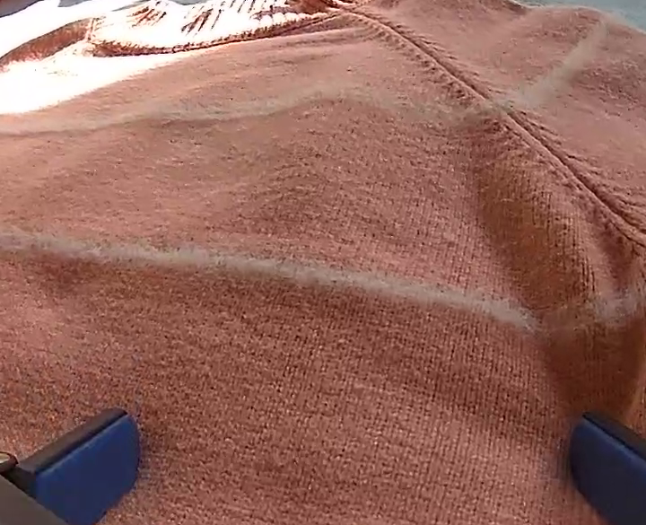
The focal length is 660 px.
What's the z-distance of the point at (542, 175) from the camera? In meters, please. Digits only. 0.193
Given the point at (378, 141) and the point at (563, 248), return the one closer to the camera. point at (563, 248)
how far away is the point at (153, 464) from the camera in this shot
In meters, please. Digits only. 0.143
